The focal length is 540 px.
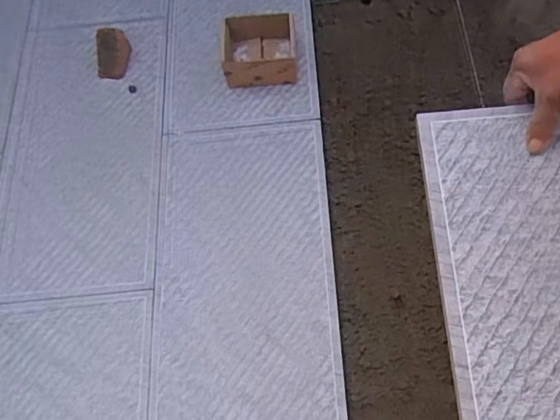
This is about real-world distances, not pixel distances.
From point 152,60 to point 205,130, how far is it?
205 mm

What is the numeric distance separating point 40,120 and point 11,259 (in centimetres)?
28.6

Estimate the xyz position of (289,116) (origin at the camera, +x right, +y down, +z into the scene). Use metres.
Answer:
(0.022, -0.176, 1.037)

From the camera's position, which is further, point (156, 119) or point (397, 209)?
point (156, 119)

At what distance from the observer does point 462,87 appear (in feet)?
3.350

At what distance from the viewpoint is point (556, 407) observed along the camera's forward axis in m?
0.448

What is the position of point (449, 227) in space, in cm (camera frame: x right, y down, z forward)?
(16.8, 1.7, 51.8)

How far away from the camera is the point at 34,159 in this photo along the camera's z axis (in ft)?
3.534

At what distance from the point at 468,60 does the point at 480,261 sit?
67.3cm

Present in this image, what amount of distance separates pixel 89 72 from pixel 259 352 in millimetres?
672

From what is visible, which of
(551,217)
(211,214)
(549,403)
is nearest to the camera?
(549,403)

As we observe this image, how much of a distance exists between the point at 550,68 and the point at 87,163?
2.734ft

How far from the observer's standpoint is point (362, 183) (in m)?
0.962

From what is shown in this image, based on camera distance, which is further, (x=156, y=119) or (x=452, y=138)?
(x=156, y=119)

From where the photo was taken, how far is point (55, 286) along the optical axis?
3.122 ft

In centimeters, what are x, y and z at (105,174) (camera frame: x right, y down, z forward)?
(-31.9, -6.5, 104.1)

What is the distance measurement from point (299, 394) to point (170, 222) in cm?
37.7

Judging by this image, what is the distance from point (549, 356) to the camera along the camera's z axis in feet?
1.522

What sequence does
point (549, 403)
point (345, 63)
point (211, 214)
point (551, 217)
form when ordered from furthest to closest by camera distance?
point (345, 63) → point (211, 214) → point (551, 217) → point (549, 403)

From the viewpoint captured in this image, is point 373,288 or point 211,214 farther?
point 211,214

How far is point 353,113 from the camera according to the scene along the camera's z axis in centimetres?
102.9

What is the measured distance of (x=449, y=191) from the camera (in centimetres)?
53.1

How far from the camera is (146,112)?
1080 millimetres
